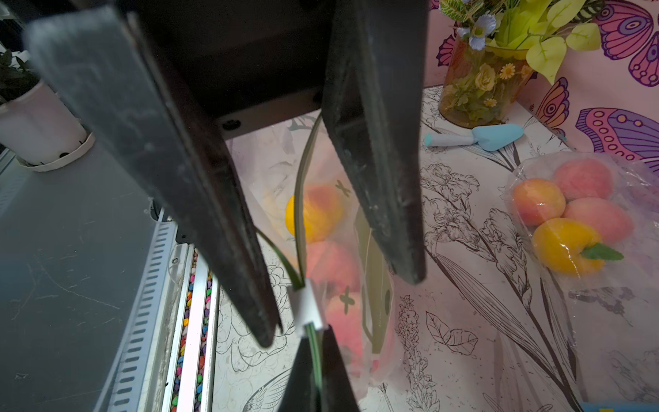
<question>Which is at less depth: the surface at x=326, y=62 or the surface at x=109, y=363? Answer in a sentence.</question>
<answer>It looks like the surface at x=326, y=62 is nearer.</answer>
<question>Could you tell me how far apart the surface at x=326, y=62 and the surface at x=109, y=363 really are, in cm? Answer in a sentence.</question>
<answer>The distance is about 46.2 cm.</answer>
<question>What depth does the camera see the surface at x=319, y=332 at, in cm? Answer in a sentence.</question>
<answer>It's 8.7 cm away.</answer>
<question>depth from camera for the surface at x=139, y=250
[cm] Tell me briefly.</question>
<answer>42.7 cm or so.</answer>
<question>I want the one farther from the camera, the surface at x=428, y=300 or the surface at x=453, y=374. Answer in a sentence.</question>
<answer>The surface at x=428, y=300 is the more distant one.</answer>
